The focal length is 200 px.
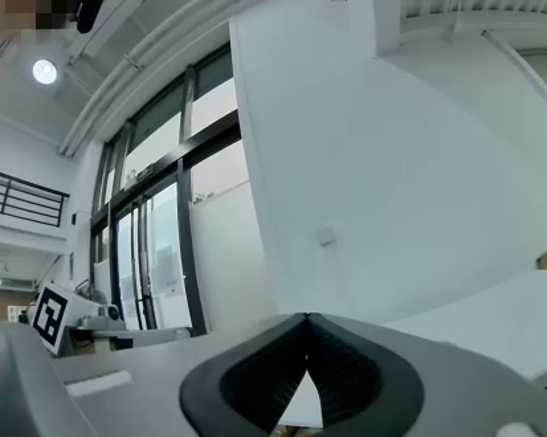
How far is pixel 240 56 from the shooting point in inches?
70.61

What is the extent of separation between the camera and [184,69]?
2973 millimetres

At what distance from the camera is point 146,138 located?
2.967 m

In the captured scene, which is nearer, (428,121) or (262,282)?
(428,121)

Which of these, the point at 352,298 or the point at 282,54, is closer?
the point at 352,298

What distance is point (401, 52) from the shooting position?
1039 millimetres

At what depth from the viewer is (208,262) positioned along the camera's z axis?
176.2 centimetres

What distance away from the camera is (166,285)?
1.906 m

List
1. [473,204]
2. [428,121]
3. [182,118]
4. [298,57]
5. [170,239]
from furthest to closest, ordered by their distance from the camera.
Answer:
[182,118]
[170,239]
[298,57]
[428,121]
[473,204]

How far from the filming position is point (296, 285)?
105.1cm

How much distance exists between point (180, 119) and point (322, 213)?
7.871 feet

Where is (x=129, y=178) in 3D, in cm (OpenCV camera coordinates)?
(-206.0, -55.5, 257.9)

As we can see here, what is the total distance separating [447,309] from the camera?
58.9 centimetres

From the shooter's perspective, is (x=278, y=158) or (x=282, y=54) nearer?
(x=278, y=158)

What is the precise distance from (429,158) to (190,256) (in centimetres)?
198.7

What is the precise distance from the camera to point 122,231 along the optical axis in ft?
8.059

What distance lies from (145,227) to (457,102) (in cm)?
314.6

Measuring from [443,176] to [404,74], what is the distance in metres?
0.802

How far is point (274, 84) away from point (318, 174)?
94.0 cm

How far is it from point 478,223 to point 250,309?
1587 millimetres

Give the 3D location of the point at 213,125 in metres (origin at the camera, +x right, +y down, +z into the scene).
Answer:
(-0.651, -0.980, 2.009)

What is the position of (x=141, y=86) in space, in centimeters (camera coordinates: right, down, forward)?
(-248.8, -233.9, 299.8)

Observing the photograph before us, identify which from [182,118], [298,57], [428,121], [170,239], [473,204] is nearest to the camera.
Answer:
[473,204]
